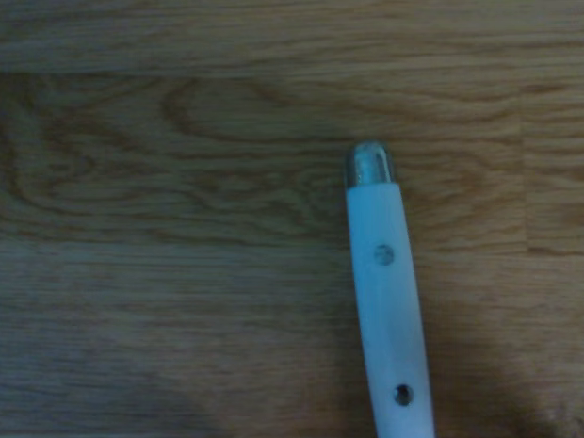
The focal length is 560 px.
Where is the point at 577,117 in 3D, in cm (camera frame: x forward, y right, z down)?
(17.3, 8.7, -3.1)

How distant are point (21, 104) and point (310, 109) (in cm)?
8.9

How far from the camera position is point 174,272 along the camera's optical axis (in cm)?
16.5

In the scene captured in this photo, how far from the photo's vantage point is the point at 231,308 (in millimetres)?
163

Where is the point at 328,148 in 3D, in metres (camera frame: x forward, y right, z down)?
(0.172, 0.011, -0.022)

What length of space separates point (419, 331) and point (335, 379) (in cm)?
2.9

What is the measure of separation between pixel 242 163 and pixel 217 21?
48 millimetres

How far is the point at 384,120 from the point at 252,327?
74mm

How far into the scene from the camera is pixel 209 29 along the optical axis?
0.181 meters

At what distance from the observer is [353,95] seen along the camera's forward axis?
175 millimetres

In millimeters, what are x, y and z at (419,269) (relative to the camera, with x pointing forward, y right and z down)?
(164, 37, 15)

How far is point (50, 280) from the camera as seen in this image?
165 mm

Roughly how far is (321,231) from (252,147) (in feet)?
0.109

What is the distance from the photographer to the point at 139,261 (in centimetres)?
16.6

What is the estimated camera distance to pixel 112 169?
17.2cm

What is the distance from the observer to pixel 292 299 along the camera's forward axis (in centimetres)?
16.3

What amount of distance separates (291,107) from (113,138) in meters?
0.055

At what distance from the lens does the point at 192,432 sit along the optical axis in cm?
15.6
